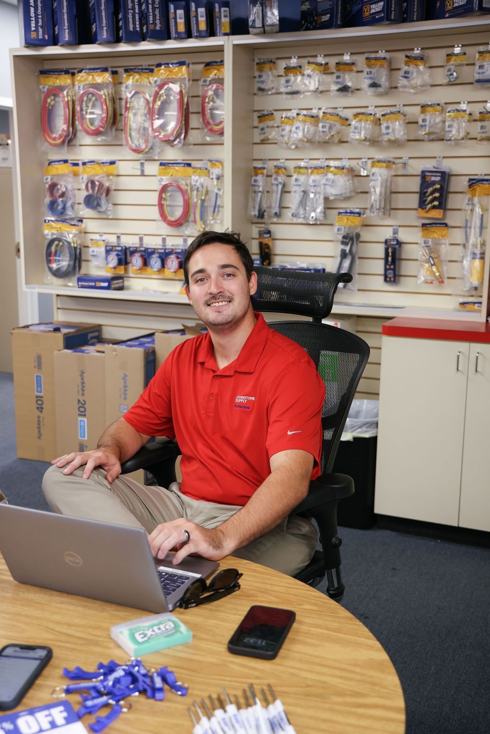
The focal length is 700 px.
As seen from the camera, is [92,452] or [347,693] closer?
[347,693]

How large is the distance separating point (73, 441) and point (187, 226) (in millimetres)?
1387

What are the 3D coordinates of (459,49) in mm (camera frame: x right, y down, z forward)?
(990, -1466, 3246)

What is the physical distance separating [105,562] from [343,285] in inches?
107

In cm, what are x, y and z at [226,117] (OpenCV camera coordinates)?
(-9, -124, 350)

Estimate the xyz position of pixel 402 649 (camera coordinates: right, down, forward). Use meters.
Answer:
(0.53, 0.96, 2.38)

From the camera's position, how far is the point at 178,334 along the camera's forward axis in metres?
3.81

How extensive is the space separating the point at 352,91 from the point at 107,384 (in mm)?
1977

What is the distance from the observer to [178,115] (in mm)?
3785

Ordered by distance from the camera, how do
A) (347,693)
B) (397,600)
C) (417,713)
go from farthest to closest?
(397,600) > (417,713) > (347,693)

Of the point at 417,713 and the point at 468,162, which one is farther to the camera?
the point at 468,162

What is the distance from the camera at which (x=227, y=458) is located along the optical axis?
6.26 feet

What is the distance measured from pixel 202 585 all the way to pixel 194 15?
3.18 m

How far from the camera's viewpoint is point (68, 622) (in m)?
1.17

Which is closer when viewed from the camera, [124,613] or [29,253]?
[124,613]

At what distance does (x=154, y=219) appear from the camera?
4.13 metres

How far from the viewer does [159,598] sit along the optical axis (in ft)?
3.80

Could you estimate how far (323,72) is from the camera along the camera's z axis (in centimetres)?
352

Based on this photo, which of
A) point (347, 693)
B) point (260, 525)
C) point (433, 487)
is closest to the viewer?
point (347, 693)

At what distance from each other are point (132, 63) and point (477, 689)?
11.7ft

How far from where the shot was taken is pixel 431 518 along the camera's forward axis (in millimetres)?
3234

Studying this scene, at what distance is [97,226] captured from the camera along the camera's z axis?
14.1 feet

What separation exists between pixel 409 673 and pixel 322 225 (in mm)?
2267
